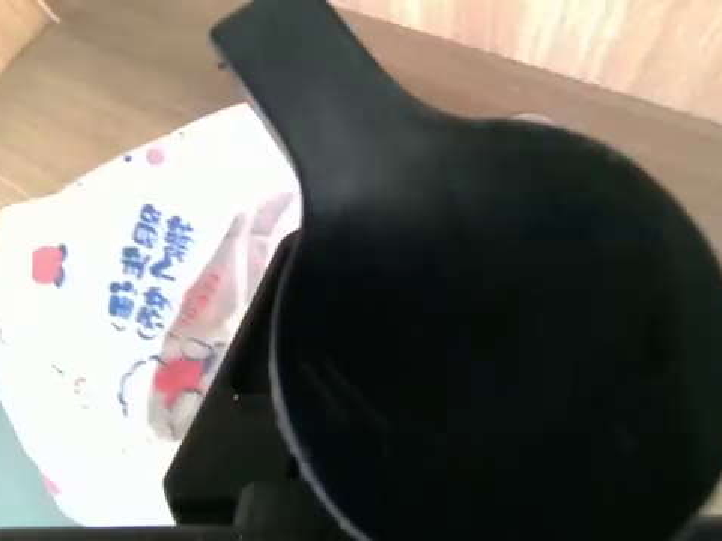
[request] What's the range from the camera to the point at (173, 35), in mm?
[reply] 585 millimeters
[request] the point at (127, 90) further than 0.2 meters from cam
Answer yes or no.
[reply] Yes
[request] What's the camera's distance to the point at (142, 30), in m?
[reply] 0.59 meters
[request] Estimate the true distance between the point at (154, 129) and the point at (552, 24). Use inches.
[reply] 16 inches
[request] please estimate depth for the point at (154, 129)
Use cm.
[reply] 53 centimeters
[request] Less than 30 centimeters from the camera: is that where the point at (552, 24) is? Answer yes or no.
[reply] No
